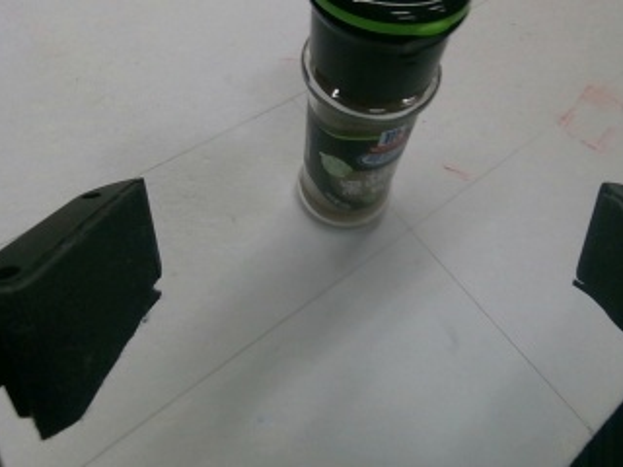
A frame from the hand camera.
In terms of depth, which comes first from the camera: the spot at pixel (152,84) or the jar at (365,117)?
the jar at (365,117)
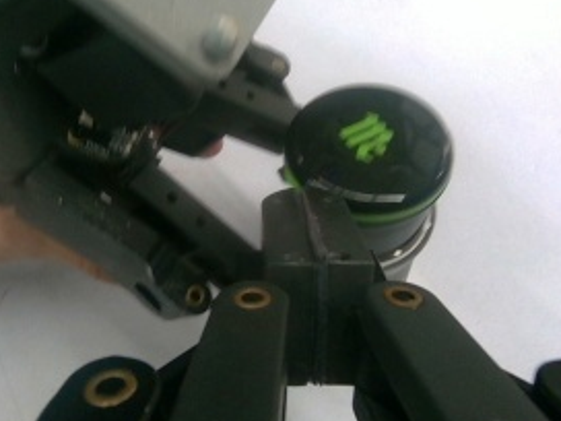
In terms of depth, which comes first from the camera: the spot at pixel (48,271) or the black lid at (370,143)?
the black lid at (370,143)
